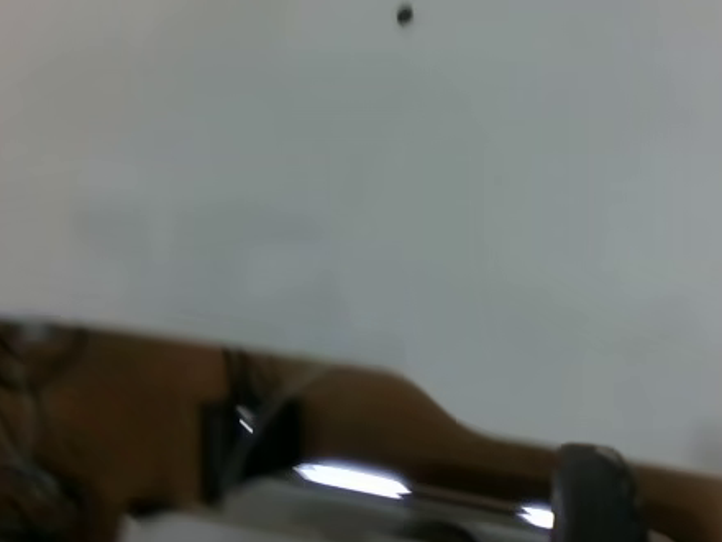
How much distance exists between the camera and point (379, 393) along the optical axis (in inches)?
49.48

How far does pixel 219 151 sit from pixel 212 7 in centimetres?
8.1

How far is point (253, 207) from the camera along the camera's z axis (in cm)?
54.9

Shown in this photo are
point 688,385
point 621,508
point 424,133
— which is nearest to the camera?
point 621,508

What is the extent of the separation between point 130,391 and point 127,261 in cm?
85.1

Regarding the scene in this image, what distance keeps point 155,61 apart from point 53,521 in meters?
1.030

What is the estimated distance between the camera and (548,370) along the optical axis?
49.4cm

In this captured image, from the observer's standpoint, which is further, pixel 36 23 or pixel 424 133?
pixel 36 23

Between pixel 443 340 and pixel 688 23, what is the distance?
0.195m

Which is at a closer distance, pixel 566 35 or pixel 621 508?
pixel 621 508

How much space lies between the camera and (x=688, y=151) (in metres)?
0.470

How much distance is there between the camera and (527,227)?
49.7cm

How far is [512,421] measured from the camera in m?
0.500

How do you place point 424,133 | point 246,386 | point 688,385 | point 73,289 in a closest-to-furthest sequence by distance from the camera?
point 688,385 → point 424,133 → point 73,289 → point 246,386

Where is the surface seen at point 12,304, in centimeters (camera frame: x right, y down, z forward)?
(-20.6, 2.0, 60.3)

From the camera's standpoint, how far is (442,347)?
51.3 centimetres

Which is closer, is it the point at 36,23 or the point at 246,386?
the point at 36,23

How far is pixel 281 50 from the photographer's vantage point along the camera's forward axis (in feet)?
1.778

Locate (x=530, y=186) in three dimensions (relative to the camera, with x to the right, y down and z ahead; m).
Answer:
(0.085, -0.042, 0.496)

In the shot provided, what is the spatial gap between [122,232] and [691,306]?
314 millimetres

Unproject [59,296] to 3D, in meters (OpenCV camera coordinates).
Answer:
(-0.175, 0.015, 0.592)

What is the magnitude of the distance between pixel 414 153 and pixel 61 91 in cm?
22.0

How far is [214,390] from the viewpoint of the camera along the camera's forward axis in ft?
4.413
